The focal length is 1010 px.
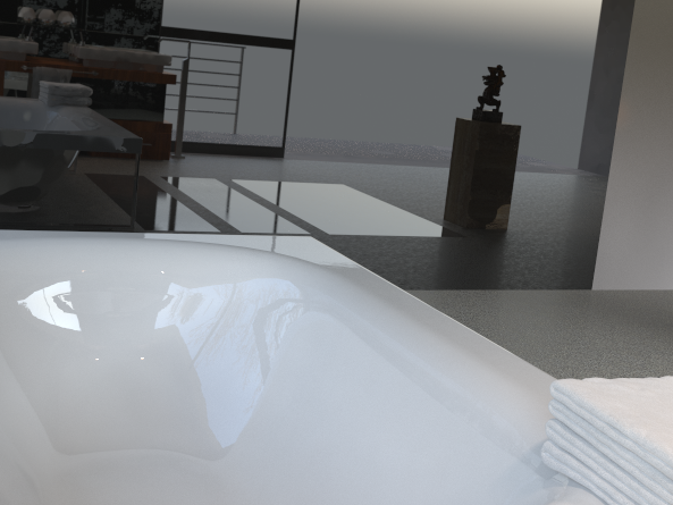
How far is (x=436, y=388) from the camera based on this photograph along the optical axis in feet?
6.89

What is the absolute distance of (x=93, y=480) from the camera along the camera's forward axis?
2.44 meters

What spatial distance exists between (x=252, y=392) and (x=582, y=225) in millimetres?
2857

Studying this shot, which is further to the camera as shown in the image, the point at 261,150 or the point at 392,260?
the point at 392,260

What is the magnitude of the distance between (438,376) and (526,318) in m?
2.47

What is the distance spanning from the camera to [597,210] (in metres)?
5.11

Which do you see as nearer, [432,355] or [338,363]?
[432,355]

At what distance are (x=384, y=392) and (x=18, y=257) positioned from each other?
106 centimetres

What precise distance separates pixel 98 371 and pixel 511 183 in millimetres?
2688

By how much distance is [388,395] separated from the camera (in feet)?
7.35

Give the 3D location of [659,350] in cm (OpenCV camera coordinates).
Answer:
(134, 40, 424)

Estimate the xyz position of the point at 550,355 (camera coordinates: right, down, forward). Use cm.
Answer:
(83, 40, 398)

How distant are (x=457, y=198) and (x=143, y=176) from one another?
1512 millimetres

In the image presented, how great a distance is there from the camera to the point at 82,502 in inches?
91.5

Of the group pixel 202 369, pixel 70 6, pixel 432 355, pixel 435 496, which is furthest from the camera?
pixel 70 6

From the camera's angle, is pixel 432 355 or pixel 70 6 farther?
pixel 70 6

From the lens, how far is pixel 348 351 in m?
2.44

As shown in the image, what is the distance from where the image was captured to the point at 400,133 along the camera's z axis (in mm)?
4557

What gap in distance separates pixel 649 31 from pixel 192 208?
247 centimetres

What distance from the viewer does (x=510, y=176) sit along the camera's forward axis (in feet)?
15.9

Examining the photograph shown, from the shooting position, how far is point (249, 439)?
2.60 meters

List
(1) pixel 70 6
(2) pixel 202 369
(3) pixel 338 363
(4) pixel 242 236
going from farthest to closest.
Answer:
(1) pixel 70 6 > (4) pixel 242 236 > (2) pixel 202 369 > (3) pixel 338 363

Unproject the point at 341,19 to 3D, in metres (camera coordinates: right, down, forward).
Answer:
(0.02, -1.01, 4.31)
